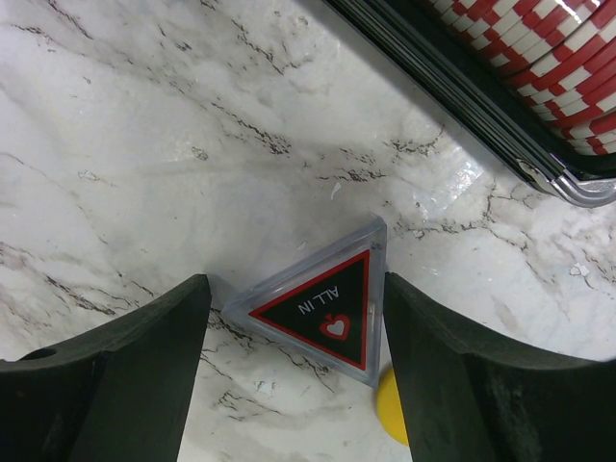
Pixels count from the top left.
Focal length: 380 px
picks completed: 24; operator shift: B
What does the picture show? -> Two dark gripper fingers are on either side of a clear-edged piece with a black and red design on a marble-patterned surface, near a yellow object and a dark-edged container with red and white contents.
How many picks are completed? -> 24 picks
What's the distance to the yellow disc at column 389, row 423 from the camera position? I need it in millimetres. -> 169 mm.
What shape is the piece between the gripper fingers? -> It is a triangle.
From the camera, how far is point column 451, row 367? I need it in millimetres. -> 78 mm.
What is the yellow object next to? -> The right gripper finger
